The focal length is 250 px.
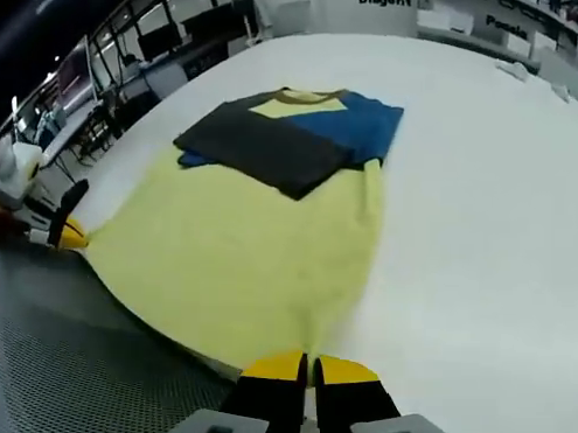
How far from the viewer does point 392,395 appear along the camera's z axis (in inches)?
4.75

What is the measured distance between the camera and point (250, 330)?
0.162 meters

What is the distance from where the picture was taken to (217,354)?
15.5 cm

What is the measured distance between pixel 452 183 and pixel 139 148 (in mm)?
567

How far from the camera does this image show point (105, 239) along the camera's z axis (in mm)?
281

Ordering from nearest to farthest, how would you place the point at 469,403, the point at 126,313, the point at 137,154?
the point at 469,403 → the point at 126,313 → the point at 137,154

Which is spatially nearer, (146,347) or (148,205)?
(146,347)

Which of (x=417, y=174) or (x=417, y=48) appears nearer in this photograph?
(x=417, y=174)

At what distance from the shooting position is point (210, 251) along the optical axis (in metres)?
0.223

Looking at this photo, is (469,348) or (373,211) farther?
(373,211)

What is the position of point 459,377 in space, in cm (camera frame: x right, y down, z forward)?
(11.8, 11.0, 11.3)

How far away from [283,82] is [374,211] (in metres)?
0.411

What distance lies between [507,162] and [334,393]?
344 millimetres

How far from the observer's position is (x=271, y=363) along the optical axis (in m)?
0.090

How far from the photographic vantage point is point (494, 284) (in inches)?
5.76

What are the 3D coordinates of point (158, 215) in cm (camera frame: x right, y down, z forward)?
(-16.6, -0.5, 28.2)

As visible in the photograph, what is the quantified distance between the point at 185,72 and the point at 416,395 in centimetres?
241.9

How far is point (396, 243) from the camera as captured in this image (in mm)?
194

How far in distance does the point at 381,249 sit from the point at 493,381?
147 millimetres

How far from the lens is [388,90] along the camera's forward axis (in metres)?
0.383

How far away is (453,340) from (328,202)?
165 mm

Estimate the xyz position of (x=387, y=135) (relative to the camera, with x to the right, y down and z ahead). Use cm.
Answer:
(12.1, -10.4, 28.1)

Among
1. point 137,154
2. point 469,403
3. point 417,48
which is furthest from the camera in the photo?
point 417,48
